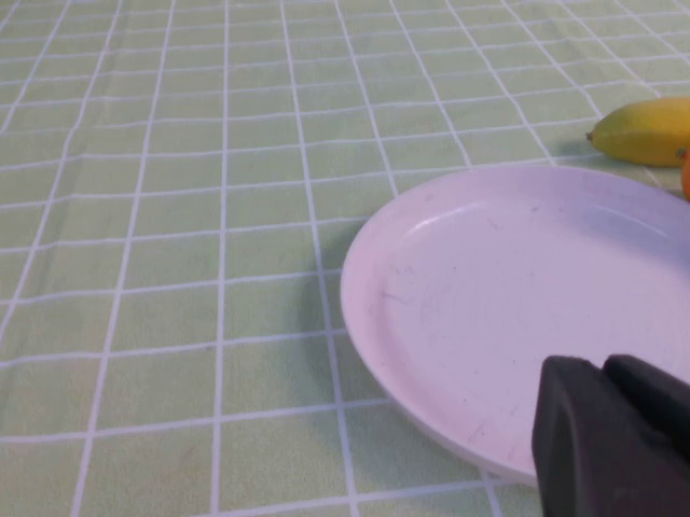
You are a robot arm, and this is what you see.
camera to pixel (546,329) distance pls 28.4 cm.
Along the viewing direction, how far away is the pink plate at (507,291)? 30.2 cm.
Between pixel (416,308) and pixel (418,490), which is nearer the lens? Pixel (418,490).
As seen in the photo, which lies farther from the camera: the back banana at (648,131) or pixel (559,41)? Pixel (559,41).
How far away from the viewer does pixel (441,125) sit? 42.0 cm.
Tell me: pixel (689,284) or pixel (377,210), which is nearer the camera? Pixel (689,284).
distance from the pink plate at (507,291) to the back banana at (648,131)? 13.6 cm.
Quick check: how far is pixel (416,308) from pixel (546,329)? 5.6 cm.
